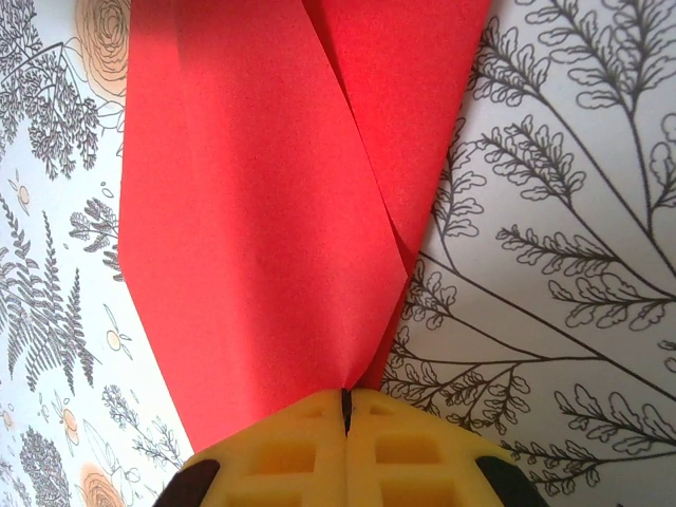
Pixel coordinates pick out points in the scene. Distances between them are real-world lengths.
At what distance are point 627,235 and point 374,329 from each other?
0.156ft

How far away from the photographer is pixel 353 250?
3.31 inches

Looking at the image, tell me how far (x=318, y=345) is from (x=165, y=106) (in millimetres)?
75

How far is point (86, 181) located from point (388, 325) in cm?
11.7

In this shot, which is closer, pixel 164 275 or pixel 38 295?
pixel 164 275

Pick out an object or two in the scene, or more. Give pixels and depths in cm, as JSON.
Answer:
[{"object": "red paper plane", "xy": [254, 211], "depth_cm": 9.3}]

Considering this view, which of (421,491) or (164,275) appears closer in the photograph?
(421,491)

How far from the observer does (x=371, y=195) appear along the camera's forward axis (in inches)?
3.14

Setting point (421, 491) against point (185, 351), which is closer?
point (421, 491)

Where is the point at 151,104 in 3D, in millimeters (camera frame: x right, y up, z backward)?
(-52, 41, -112)

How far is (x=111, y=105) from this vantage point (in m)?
0.123

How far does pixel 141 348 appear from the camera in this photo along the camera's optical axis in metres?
0.140

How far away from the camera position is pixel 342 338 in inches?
3.53

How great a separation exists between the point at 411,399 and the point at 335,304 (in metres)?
0.026

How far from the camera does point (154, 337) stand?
0.133 m

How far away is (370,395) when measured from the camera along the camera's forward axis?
0.279 feet

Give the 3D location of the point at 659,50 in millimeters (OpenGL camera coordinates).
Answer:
(43, 28, -56)

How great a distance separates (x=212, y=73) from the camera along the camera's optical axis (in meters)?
0.091
